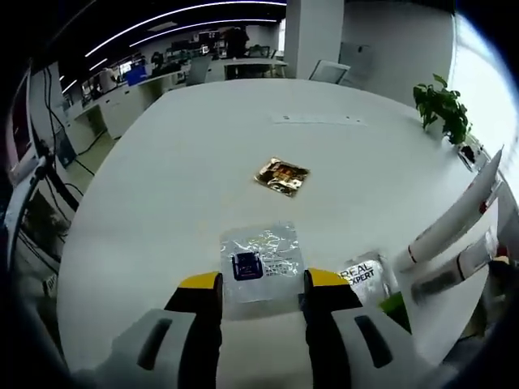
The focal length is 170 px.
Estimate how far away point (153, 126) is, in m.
0.396
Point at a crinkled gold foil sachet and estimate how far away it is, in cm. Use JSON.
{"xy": [280, 176], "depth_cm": 25.2}
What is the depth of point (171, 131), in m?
0.360
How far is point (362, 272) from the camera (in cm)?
15.1
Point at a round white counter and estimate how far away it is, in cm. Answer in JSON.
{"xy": [186, 170], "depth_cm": 26.1}
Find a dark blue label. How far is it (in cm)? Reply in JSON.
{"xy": [247, 267], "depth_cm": 11.6}
